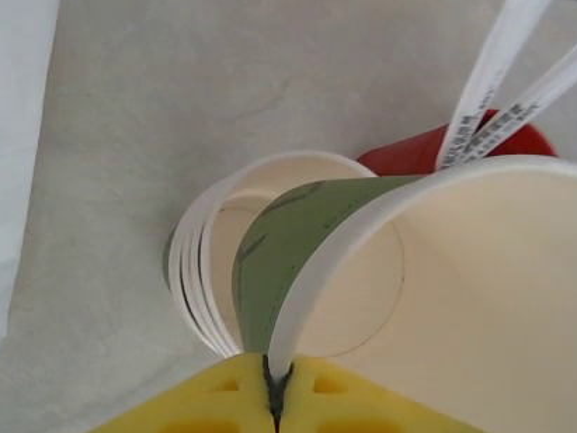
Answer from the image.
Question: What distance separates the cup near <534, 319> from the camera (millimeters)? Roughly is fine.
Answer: 138

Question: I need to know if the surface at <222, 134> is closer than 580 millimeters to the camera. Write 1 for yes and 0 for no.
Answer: 1

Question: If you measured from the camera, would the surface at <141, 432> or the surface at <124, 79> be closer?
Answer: surface at <141, 432>

